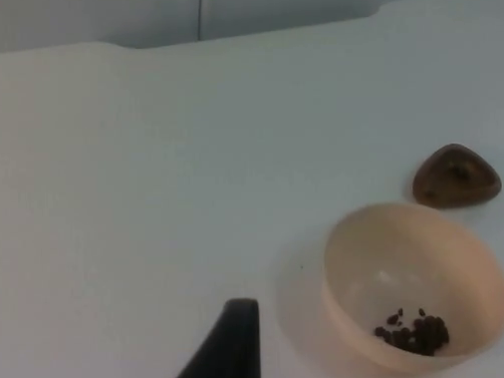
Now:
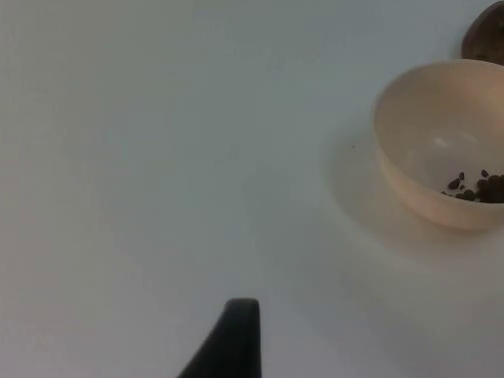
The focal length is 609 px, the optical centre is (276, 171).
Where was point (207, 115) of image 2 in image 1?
[164, 216]
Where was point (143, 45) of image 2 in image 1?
[112, 136]
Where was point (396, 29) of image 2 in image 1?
[356, 154]
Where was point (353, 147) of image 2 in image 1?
[301, 268]
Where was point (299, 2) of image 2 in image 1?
[268, 114]
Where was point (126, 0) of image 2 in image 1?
[102, 88]
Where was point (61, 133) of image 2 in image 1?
[14, 217]
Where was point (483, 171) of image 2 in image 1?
[421, 309]
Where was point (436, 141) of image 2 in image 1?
[380, 274]
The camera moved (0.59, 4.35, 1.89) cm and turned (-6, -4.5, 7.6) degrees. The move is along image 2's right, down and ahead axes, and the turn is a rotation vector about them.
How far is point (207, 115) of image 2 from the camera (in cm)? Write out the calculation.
In image 1: (164, 216)
Lens distortion: small
Corrected for the turn = (164, 216) rotated by (6, 4.5, -7.6) degrees = (216, 163)
Shift in y = 163 − 115 = 48 px
Pixels from centre = 163 − 171 = -8 px
Depth = (focal length × move down − pixels from centre × move ahead) ÷ shift = (609 × 4.35 − (-8) × 1.89) ÷ 48 = (2649.15 − (-15.12)) ÷ 48 = 2664.27 ÷ 48 = 55.5 cm
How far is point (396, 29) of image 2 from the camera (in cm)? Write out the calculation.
In image 1: (356, 154)
Lens distortion: small
Corrected for the turn = (356, 154) rotated by (6, 4.5, -7.6) degrees = (399, 75)
Shift in y = 75 − 29 = 46 px
Pixels from centre = 75 − 171 = -96 px
Depth = (focal length × move down − pixels from centre × move ahead) ÷ shift = (609 × 4.35 − (-96) × 1.89) ÷ 46 = (2649.15 − (-181.44)) ÷ 46 = 2830.59 ÷ 46 = 61.5 cm
